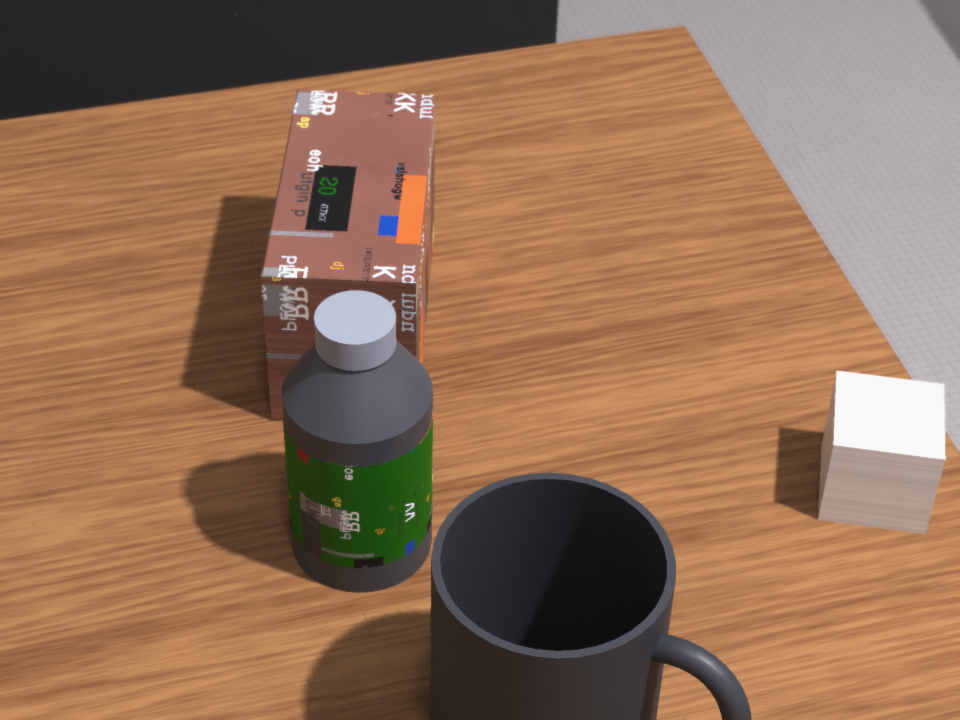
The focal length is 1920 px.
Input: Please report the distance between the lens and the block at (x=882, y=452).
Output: 76.7 cm
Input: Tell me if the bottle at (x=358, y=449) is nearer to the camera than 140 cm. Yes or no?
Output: yes
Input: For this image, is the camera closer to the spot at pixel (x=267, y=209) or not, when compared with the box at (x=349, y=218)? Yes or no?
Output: no
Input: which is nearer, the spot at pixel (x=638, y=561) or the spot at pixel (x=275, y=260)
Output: the spot at pixel (x=638, y=561)
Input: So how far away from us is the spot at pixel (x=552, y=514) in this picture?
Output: 68.6 cm
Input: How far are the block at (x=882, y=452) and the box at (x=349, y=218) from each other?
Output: 24.0 cm
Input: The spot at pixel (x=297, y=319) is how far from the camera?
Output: 79.4 cm
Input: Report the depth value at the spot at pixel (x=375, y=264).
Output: 78.4 cm
